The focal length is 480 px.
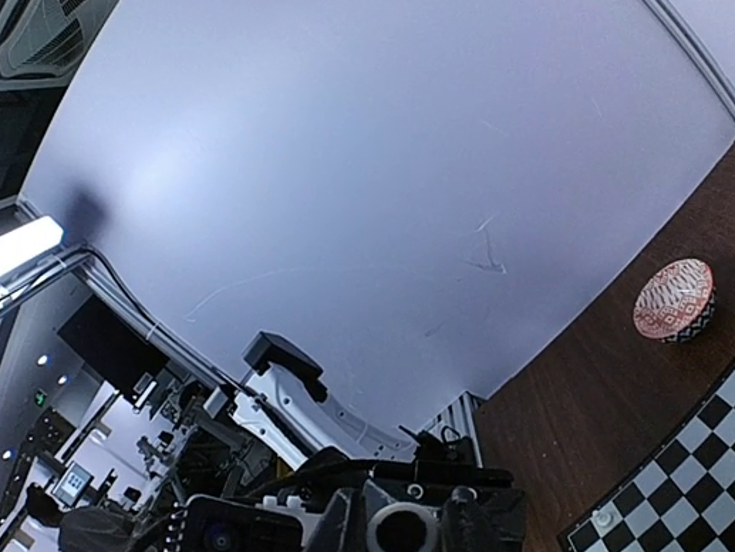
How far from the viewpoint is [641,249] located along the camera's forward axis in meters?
0.689

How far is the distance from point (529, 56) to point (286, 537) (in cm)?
71.0

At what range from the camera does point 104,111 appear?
0.721m

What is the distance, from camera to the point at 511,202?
742mm

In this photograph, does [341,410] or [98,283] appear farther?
[98,283]

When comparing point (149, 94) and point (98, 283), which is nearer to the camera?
point (149, 94)

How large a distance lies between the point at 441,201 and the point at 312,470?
0.558m

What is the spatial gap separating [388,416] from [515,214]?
0.452m

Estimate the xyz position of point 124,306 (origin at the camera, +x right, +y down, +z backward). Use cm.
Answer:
(-46.1, 6.2, -83.8)

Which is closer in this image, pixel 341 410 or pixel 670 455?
pixel 670 455

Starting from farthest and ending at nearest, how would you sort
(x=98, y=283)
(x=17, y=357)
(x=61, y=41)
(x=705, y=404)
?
(x=17, y=357) → (x=61, y=41) → (x=98, y=283) → (x=705, y=404)

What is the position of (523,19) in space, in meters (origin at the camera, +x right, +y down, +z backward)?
(0.235, -0.390, -0.636)

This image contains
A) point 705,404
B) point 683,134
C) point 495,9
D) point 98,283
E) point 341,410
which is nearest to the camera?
point 705,404

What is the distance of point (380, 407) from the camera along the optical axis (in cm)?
90.5

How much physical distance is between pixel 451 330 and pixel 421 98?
0.394 metres

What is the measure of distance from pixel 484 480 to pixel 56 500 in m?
3.672

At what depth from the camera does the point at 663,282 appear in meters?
0.540

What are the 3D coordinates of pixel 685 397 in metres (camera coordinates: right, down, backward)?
(0.356, 0.143, -0.451)

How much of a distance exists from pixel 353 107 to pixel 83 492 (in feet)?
11.854

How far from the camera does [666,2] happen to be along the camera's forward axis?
1.902 ft

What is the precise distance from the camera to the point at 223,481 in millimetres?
3677

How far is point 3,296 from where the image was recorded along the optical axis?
0.575 metres

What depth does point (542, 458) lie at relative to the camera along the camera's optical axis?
59.4cm
